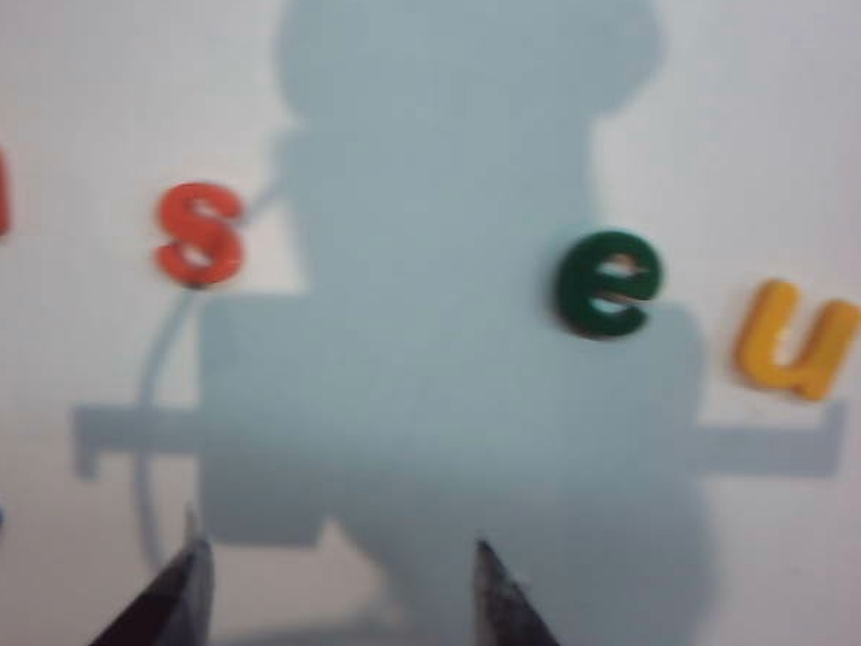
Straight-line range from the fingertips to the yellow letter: 12 cm.
